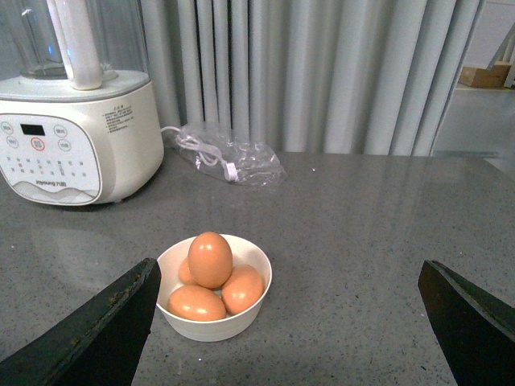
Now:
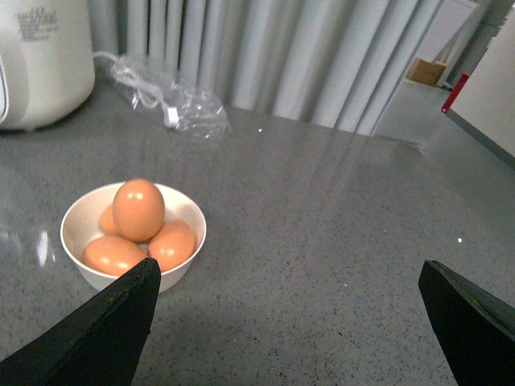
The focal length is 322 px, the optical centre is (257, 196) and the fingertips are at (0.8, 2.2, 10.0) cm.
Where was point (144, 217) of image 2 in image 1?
[215, 265]
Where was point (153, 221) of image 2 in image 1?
[223, 268]
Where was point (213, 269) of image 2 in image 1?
[283, 309]
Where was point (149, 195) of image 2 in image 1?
[217, 245]
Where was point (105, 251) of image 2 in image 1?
[185, 299]
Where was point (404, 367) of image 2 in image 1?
out of view
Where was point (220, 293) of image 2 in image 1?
[293, 331]
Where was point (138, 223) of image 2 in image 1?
[211, 272]
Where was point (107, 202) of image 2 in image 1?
[183, 255]
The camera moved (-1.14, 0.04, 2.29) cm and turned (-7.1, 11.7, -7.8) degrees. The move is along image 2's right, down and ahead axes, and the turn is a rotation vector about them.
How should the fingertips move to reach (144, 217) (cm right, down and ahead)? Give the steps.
In image 1: (215, 265)
Lens distortion: small
Corrected for the turn = (215, 265) rotated by (7.1, -11.7, 7.8) degrees = (140, 216)
Parallax in x = 140 - 144 = -4 px, too small to triangulate
Depth by eye ≈ 26.2 cm
Right of the camera = (x - centre x) × depth / focal length = (144 - 257) × 26.2 / 322 = -9.2 cm
Down from the camera = (y - centre y) × depth / focal length = (217 - 196) × 26.2 / 322 = 1.7 cm
From the fingertips = (right, down, depth) - fingertips = (-9.2, 1.7, 26.2) - (0.8, 2.2, 10.0) = (-10.0, -0.5, 16.2) cm
Would closing now pinch that exact spot? no
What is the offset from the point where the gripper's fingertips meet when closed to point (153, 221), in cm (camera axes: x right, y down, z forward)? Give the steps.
In image 1: (223, 268)
Lens distortion: small
Corrected for the turn = (223, 268) rotated by (7.1, -11.7, 7.8) degrees = (148, 219)
Parallax in x = 148 - 153 = -5 px, too small to triangulate
Depth by eye ≈ 26.8 cm
Right of the camera = (x - centre x) × depth / focal length = (153 - 257) × 26.8 / 322 = -8.7 cm
Down from the camera = (y - centre y) × depth / focal length = (221 - 196) × 26.8 / 322 = 2.1 cm
From the fingertips = (right, down, depth) - fingertips = (-8.7, 2.1, 26.8) - (0.8, 2.2, 10.0) = (-9.5, -0.1, 16.8) cm
Would closing now pinch that exact spot? no
